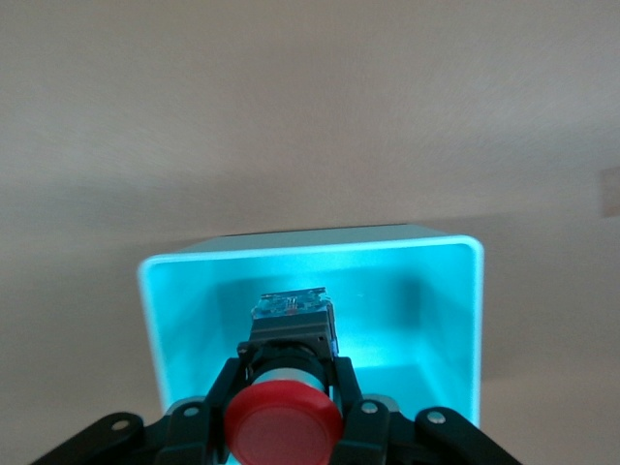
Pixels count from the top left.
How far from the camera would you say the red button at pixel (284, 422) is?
The estimated depth of the red button at pixel (284, 422) from the camera is 112 mm.
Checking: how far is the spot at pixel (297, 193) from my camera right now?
The spot at pixel (297, 193) lies at roughly 221 mm from the camera.
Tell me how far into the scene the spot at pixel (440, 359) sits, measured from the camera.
The spot at pixel (440, 359) sits 205 mm from the camera.
